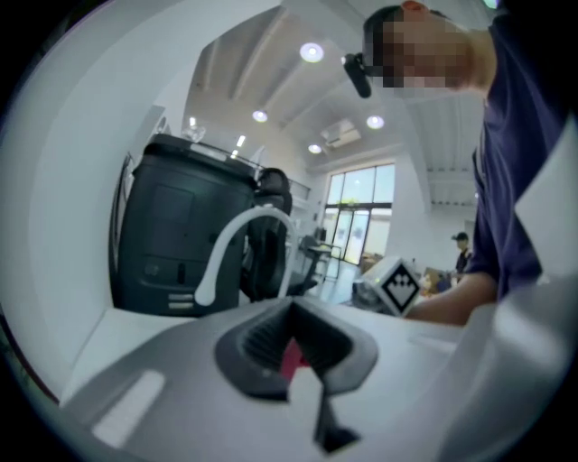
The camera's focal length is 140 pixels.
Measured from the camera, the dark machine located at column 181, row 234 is 418 millimetres away.
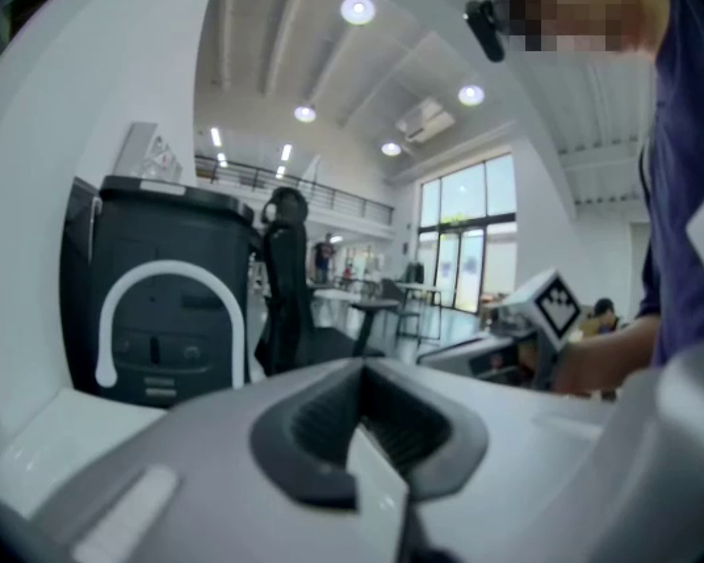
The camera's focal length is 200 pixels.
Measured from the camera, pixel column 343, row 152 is 5422 millimetres away.
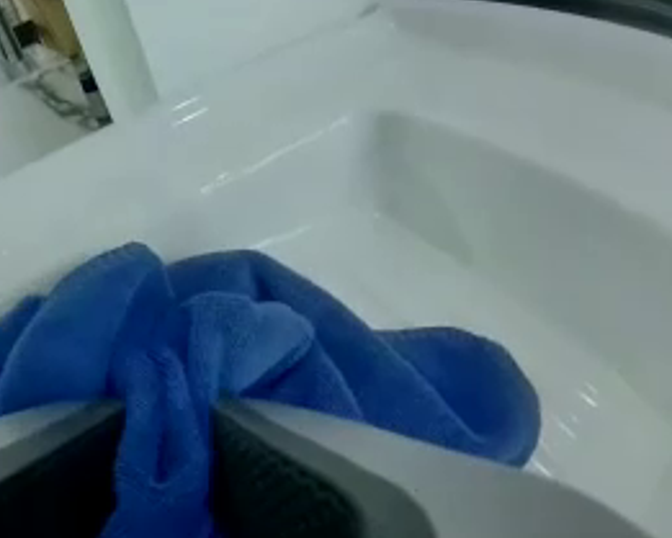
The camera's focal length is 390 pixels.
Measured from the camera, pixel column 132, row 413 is 94 millimetres away.
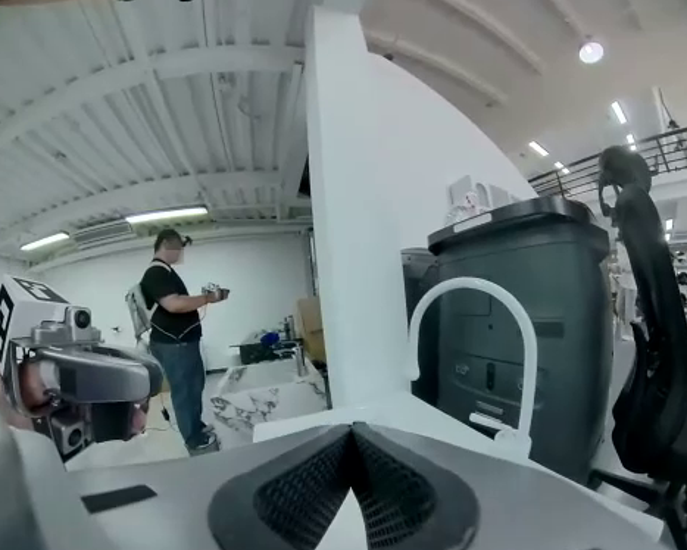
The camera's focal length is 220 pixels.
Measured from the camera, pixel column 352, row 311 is 647 millimetres away.
